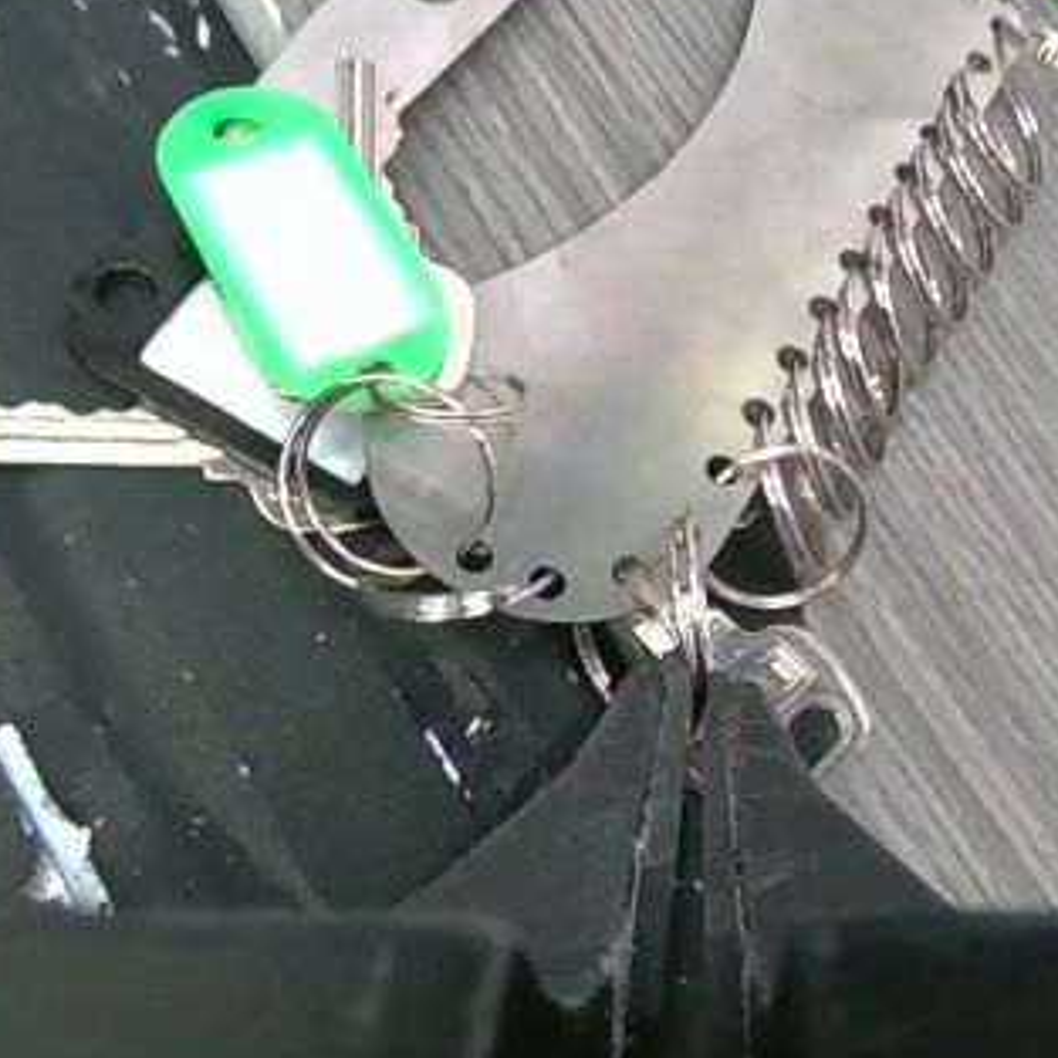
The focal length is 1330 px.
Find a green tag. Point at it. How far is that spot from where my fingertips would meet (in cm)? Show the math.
Where the fingertips would meet: pixel (693, 710), depth ~ 14.9 cm
Green tag: pixel (332, 299), depth ~ 15.0 cm
Forward = object depth - fingertip depth = 15.0 - 14.9 = 0.1 cm
Right of the fingertips ~ -4.1 cm
Down from the fingertips ~ -4.7 cm
Distance = sqrt(forward**2 + right**2 + down**2) = sqrt(0.1**2 + (-4.1)**2 + (-4.7)**2) = 6.2 cm
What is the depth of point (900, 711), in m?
0.175
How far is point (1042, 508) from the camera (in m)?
0.192
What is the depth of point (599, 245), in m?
0.175
